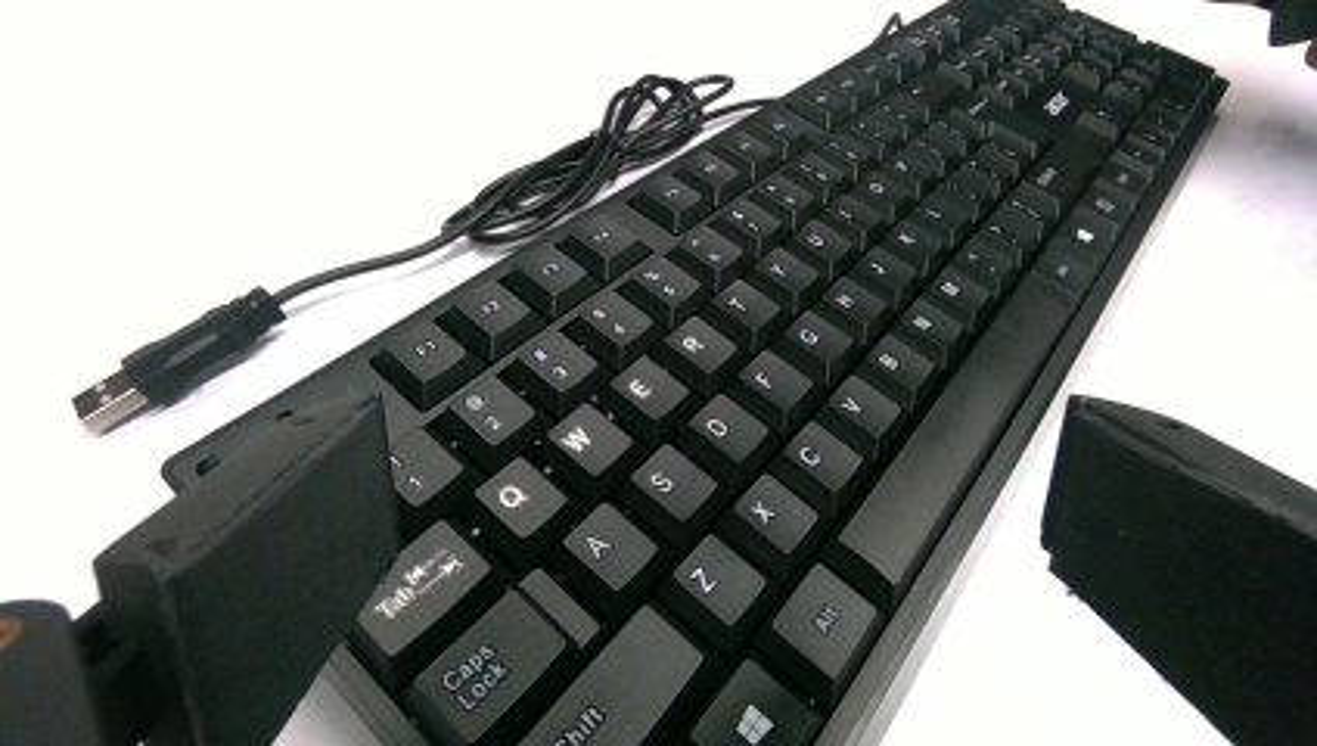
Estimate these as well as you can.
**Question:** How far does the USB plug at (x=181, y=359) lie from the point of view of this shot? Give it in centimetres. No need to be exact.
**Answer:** Around 15 cm.

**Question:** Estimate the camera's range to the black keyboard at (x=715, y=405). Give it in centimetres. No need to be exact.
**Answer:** Its depth is about 15 cm.

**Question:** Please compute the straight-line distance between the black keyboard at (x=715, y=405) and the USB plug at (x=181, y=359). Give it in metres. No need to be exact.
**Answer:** About 0.12 m, straight-line.

